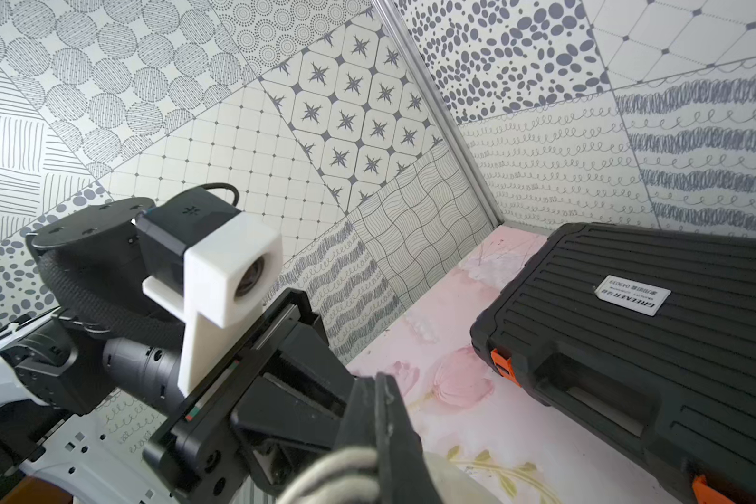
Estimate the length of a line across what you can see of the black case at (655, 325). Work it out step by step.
Real size ≈ 27.8 cm
Endpoints: (642, 466), (664, 231)
Size in the image = √((664 - 642)² + (466 - 231)²) = 236 px
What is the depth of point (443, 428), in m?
0.484
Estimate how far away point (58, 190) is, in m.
0.582
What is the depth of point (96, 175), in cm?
59.8
